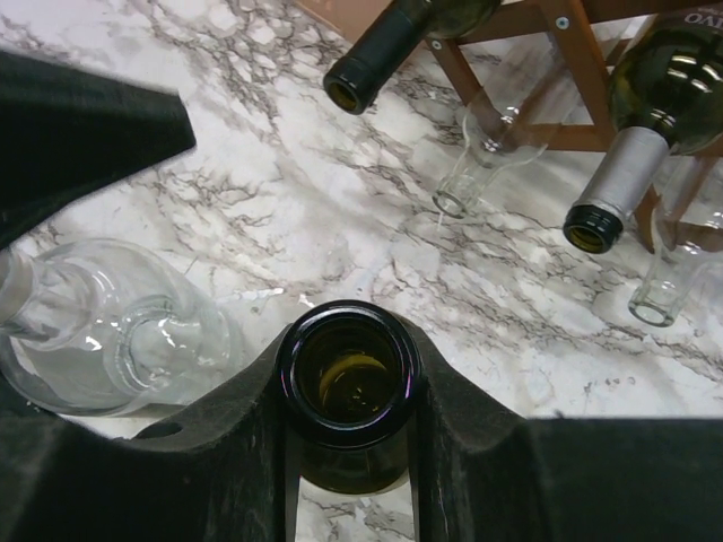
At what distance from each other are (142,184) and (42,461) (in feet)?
1.39

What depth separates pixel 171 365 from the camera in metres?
0.26

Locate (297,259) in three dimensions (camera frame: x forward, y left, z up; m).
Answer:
(0.402, 0.052, 0.010)

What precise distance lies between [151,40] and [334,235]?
10.35 inches

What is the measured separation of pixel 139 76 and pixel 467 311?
36.2cm

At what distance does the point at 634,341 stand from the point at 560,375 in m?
0.07

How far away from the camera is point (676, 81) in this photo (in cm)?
26.0

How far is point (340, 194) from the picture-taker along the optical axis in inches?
16.49

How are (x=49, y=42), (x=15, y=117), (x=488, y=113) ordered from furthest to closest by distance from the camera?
(x=49, y=42), (x=488, y=113), (x=15, y=117)

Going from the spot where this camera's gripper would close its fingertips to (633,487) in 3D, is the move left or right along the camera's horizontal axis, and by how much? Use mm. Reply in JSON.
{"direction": "right", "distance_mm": 18}

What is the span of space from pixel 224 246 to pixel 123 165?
0.31 metres

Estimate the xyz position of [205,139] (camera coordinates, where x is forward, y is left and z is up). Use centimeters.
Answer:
(43.4, 13.7, 11.5)

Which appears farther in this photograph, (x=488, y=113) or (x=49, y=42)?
(x=49, y=42)

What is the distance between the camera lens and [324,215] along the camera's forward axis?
41.3 centimetres

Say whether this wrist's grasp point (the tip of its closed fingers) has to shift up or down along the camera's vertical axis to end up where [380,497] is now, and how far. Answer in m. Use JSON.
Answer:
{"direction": "down", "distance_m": 0.143}

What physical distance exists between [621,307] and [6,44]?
0.60m

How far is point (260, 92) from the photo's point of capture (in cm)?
44.8

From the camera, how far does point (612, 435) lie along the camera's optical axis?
1.30 inches

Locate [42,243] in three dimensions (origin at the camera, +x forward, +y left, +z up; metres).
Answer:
(0.403, 0.259, 0.023)

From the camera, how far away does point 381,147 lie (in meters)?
0.43

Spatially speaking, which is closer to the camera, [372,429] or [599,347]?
[372,429]

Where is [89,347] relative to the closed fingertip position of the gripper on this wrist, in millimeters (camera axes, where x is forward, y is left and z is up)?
(76, 123, -15)

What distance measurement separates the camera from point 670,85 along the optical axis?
0.26 metres

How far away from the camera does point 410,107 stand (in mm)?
445

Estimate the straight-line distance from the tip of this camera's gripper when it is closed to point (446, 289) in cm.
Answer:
25.5

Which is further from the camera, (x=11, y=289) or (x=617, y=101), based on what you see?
(x=617, y=101)

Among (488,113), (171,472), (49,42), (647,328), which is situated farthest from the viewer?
(49,42)
